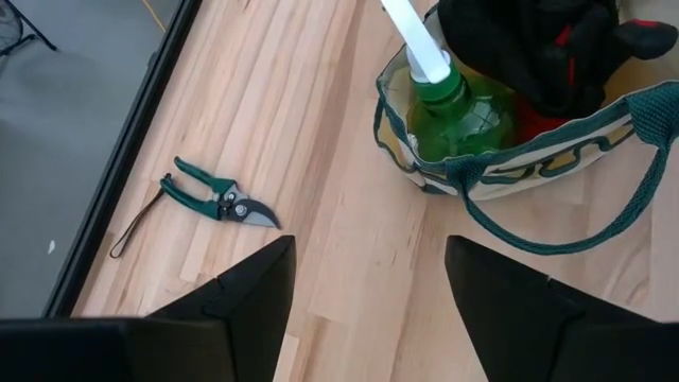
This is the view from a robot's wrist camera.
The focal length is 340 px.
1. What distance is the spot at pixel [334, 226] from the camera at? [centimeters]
From where the picture was taken, the spot at pixel [334, 226] is about 36.0 cm away.
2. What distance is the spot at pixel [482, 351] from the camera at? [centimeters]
From where the picture was taken, the spot at pixel [482, 351] is about 8.5 cm away.
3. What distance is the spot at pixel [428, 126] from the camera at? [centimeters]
From where the picture was taken, the spot at pixel [428, 126] is about 24.9 cm away.
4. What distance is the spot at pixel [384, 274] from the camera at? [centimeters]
From where the picture was taken, the spot at pixel [384, 274] is about 33.3 cm away.
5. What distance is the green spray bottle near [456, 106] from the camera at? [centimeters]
From where the picture was taken, the green spray bottle near [456, 106] is about 24.4 cm away.
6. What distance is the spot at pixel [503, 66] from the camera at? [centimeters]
From where the picture was taken, the spot at pixel [503, 66] is about 25.1 cm away.
